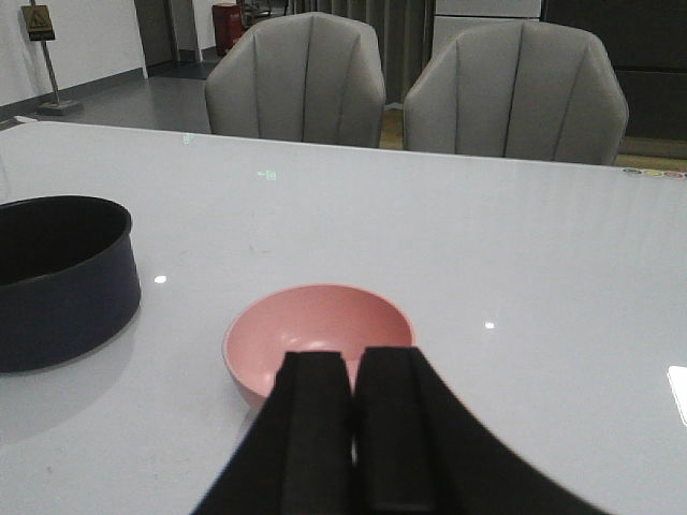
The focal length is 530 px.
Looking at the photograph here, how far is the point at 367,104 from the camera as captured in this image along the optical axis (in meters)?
1.26

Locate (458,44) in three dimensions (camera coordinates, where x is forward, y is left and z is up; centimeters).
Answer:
(122.7, -27.3, 46.3)

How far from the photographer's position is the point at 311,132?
4.666 feet

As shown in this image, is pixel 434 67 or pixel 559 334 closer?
pixel 559 334

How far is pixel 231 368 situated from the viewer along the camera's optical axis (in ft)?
1.12

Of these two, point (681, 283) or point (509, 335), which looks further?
point (681, 283)

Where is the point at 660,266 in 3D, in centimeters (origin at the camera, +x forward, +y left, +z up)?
(56.6, -34.0, -2.3)

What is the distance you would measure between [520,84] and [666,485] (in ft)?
3.45

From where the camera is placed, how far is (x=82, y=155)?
0.90 meters

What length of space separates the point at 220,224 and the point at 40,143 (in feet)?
1.67

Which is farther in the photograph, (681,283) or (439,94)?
(439,94)

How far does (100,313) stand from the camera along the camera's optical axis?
1.436 feet

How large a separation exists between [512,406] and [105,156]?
0.77 m

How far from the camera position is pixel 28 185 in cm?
78.0

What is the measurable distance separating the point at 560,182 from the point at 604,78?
0.47 meters

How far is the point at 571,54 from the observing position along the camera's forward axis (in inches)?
45.53

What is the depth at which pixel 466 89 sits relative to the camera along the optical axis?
4.058 ft

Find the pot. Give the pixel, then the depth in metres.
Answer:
[60, 278], 0.396 metres

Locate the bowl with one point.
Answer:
(322, 322)
